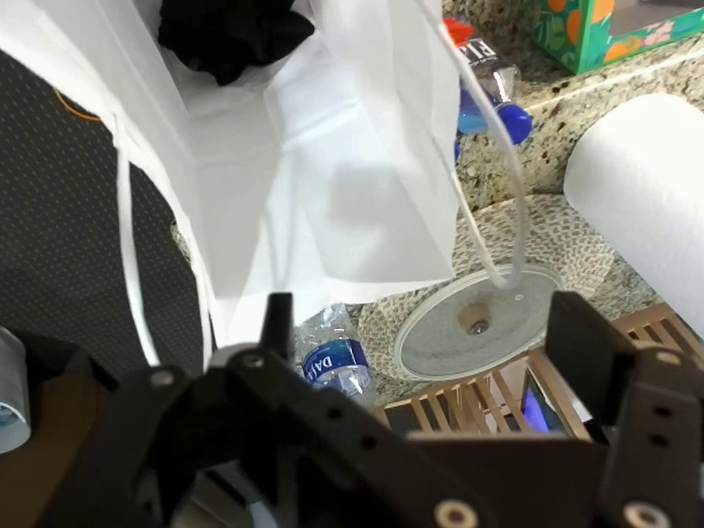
Q: Which one is closer up, the black sock at (231, 33) or pixel (224, 334)?
A: Pixel (224, 334)
Q: Compute the depth of pixel (26, 154) in camera coordinates. (Unit: centimeters)
A: About 132.4 centimeters
Q: Need depth of pixel (210, 393) from the camera. (Unit: centimeters)
A: About 11.4 centimeters
